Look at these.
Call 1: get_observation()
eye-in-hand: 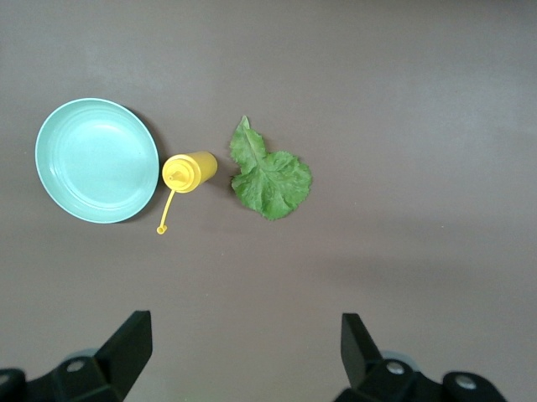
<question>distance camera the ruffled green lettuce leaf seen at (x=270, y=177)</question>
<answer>0.528 m</answer>
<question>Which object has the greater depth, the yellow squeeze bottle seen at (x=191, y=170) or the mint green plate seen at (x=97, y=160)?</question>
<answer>the mint green plate</answer>
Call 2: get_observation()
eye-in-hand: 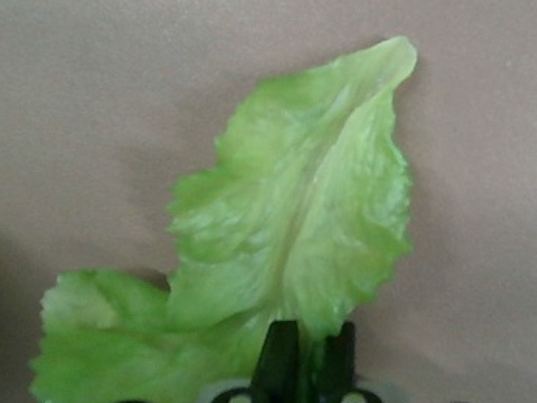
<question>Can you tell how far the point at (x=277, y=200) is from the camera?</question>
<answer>0.161 m</answer>
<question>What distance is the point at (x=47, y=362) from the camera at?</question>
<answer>0.171 m</answer>
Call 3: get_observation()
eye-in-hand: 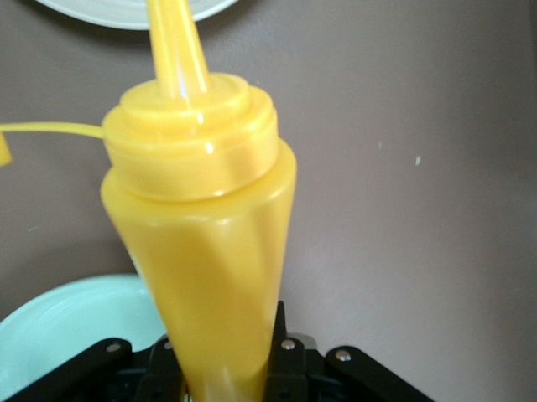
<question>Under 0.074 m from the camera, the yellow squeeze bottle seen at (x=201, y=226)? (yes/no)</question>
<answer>no</answer>
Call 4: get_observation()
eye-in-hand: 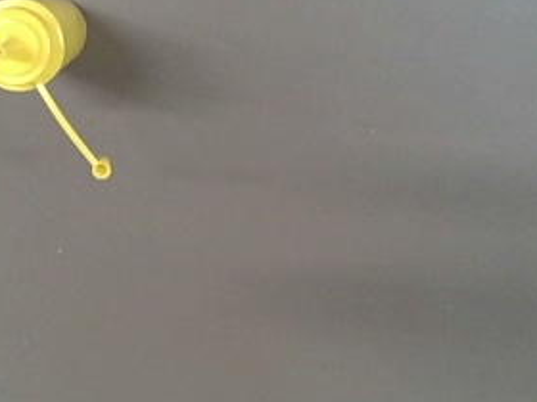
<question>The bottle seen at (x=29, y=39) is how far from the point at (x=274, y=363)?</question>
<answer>0.332 m</answer>
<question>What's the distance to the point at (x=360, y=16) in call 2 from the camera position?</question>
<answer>0.154 m</answer>
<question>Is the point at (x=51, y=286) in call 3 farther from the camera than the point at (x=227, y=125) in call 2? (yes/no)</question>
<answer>yes</answer>
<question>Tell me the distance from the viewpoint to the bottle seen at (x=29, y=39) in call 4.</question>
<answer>0.352 m</answer>
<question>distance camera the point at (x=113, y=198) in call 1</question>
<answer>0.541 m</answer>
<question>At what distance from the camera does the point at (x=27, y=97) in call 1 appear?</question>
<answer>0.519 m</answer>
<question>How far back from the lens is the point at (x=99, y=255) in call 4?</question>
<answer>0.543 m</answer>
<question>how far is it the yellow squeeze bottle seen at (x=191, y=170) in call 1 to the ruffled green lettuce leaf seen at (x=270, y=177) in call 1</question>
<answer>0.167 m</answer>
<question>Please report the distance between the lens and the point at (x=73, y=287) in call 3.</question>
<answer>0.213 m</answer>
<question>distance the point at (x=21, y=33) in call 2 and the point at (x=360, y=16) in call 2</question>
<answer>0.091 m</answer>
